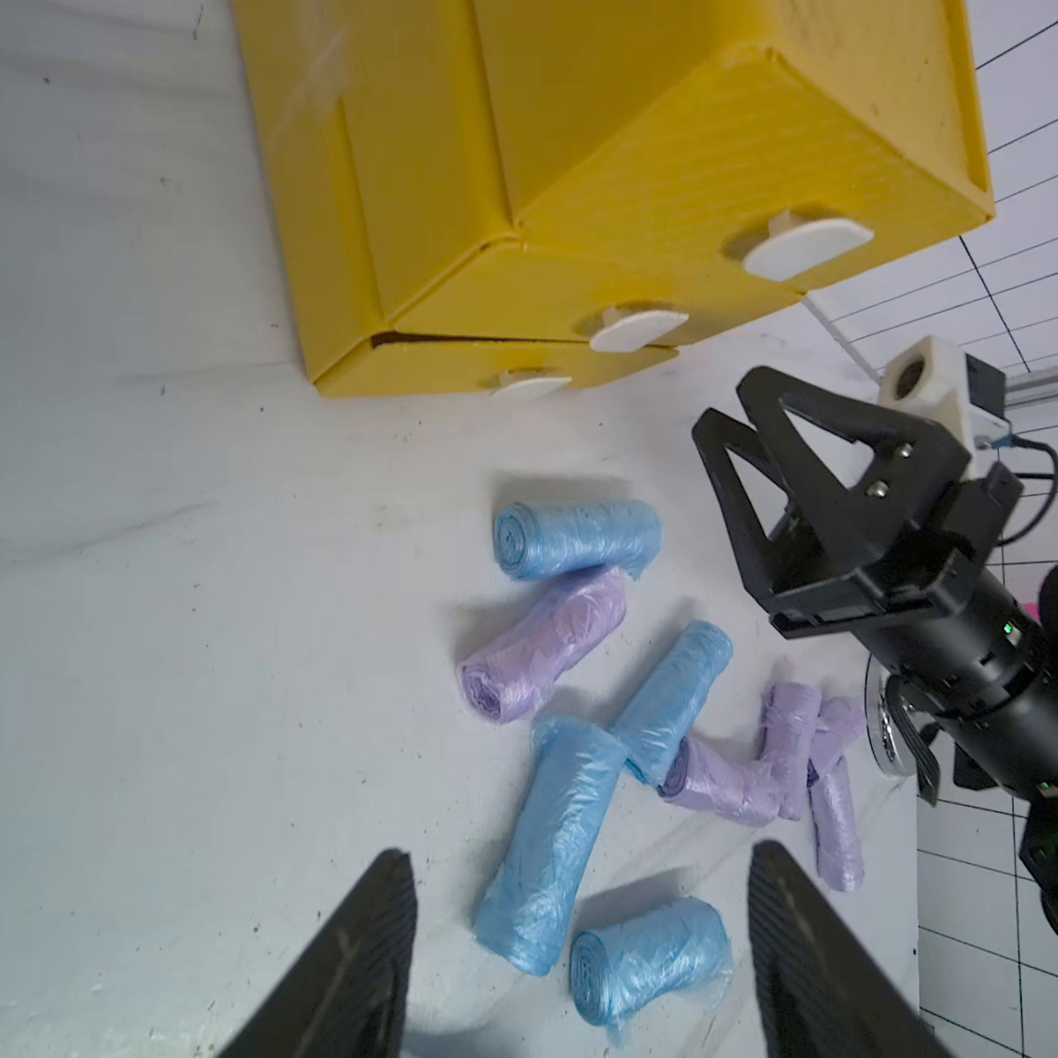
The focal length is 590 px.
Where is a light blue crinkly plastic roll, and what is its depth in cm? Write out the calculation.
Location: (525, 912)
Edge pixels: (513, 833), (589, 857)
Size in the image = √((589 − 513)² + (857 − 833)²) = 80 px
Real size ≈ 4.1 cm
Distance = focal length × real size / size in the image = 590 × 4.1 / 80 = 30.2 cm
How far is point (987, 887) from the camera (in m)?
0.67
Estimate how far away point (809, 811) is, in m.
0.53
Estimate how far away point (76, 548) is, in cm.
20.5
